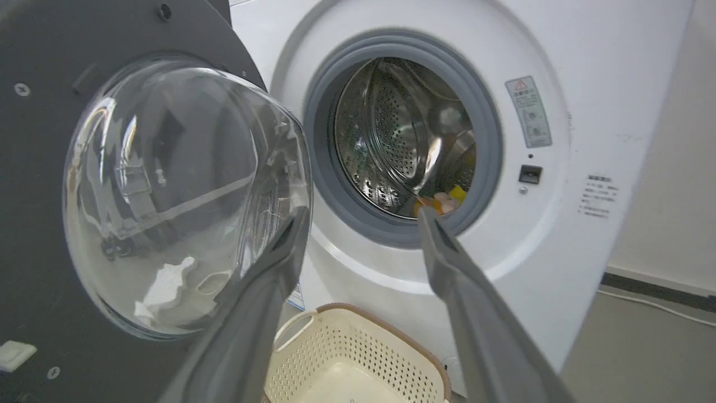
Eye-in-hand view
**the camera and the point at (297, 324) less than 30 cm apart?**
No.

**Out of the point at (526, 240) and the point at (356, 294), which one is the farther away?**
point at (356, 294)

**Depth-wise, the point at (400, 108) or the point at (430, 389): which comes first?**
point at (430, 389)

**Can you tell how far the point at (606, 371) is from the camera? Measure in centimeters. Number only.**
56.0

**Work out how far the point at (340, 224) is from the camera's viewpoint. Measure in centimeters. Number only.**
55.0

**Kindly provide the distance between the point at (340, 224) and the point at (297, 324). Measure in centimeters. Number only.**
21.7

